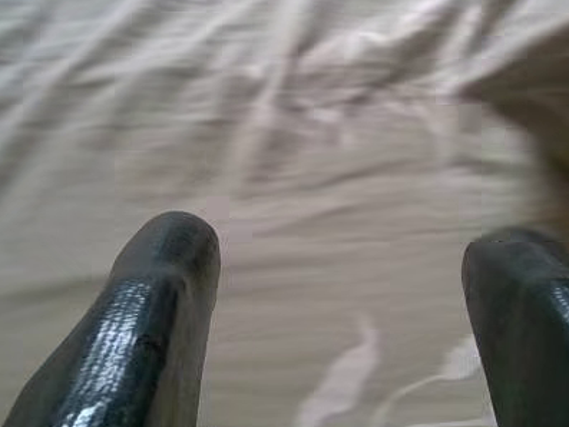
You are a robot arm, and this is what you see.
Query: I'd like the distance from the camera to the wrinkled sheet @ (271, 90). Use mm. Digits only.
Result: 382
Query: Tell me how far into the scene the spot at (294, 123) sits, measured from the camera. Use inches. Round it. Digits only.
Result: 14
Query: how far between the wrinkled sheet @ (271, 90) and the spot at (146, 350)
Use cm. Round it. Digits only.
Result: 33
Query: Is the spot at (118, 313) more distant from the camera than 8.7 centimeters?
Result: No
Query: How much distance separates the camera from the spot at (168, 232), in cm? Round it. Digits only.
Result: 9
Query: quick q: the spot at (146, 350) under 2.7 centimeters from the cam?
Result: No
